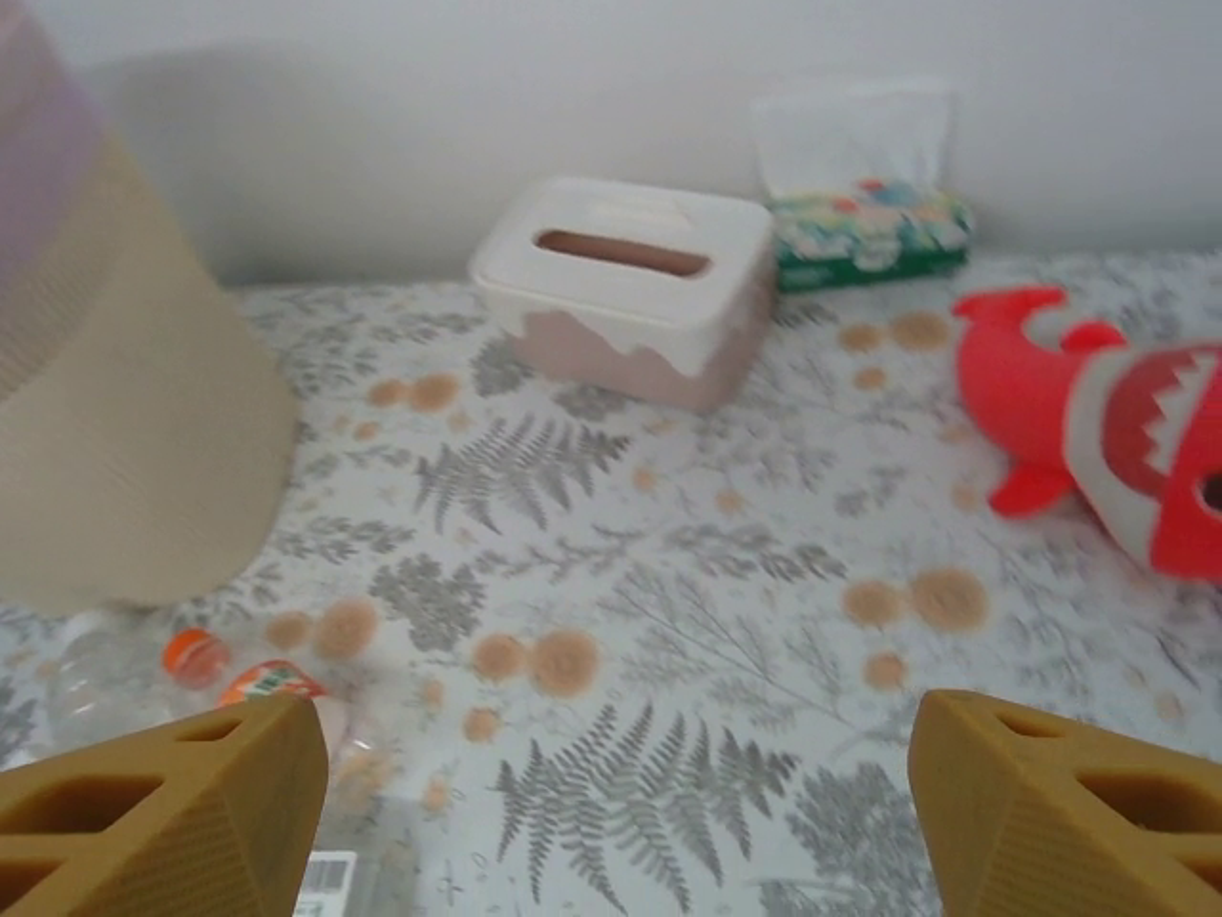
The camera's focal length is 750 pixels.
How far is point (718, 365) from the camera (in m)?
0.479
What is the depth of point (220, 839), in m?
0.072
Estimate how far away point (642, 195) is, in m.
0.529
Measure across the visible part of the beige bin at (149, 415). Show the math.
Real size ≈ 26.4 cm
Edges: (147, 186), (147, 604)
Size in pixels = 604 − 186 = 418 px
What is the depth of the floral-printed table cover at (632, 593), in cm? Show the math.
Real size ≈ 59.4 cm
Edges: (193, 602), (1174, 582)
Size in pixels = √((1174 − 193)² + (602 − 582)²) = 981 px
Distance from the camera = focal length × real size / size in pixels = 750 × 59.4 / 981 = 45.4 cm
